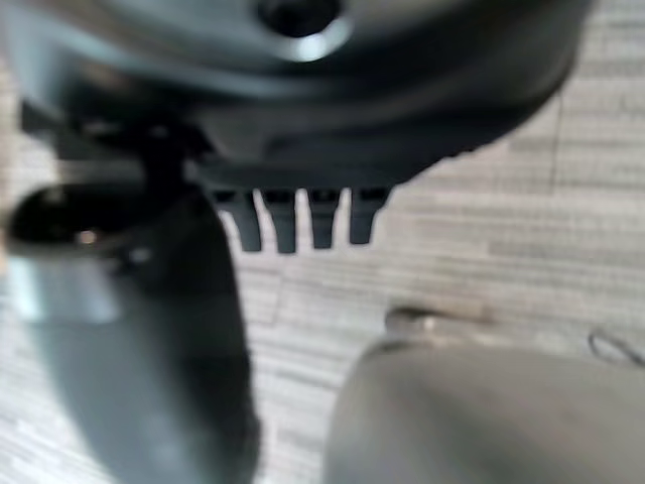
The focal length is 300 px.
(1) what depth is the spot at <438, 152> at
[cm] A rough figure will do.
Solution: Roughly 7cm from the viewpoint.
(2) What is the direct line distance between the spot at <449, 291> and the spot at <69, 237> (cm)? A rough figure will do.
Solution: approx 60cm
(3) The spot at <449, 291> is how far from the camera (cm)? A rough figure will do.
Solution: Approximately 58cm.
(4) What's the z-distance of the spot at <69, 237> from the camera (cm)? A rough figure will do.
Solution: About 5cm from the camera.
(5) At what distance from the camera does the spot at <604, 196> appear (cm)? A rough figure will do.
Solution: Somewhere near 52cm.
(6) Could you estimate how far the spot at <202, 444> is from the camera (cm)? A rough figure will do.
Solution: That's 7cm.
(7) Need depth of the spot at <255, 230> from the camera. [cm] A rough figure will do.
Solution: It's about 13cm away.
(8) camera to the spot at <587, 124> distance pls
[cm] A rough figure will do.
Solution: 54cm, roughly.
